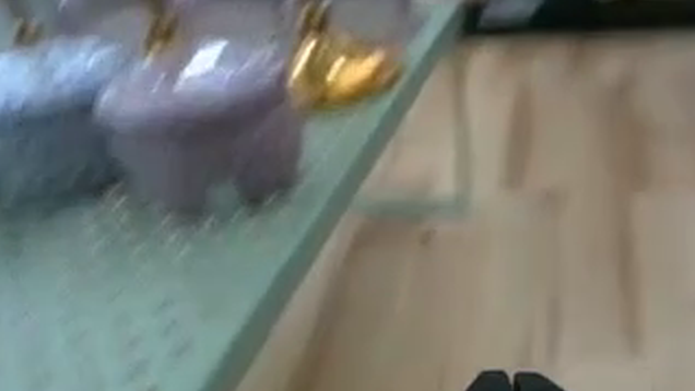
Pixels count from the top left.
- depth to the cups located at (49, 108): 24.0 cm
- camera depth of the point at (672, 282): 35.2 cm
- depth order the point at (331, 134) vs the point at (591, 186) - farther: the point at (591, 186)
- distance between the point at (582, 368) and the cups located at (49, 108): 24.2 cm
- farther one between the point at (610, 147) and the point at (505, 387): the point at (610, 147)
